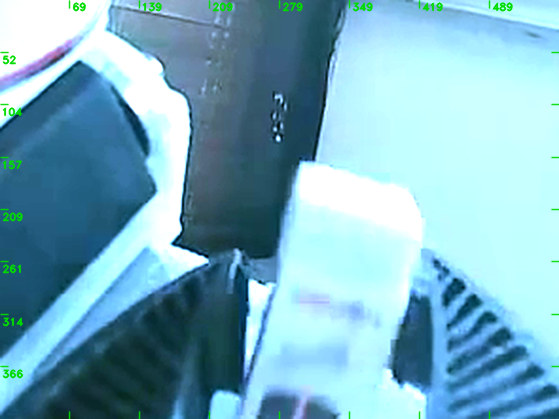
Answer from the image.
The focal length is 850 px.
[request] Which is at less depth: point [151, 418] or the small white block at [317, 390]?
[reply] point [151, 418]
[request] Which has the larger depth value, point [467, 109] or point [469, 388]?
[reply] point [467, 109]
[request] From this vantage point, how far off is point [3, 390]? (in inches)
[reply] 4.3 inches
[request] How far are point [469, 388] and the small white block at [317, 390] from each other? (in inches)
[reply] 0.9 inches
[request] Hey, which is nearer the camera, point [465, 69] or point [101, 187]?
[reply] point [101, 187]
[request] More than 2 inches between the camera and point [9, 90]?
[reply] yes
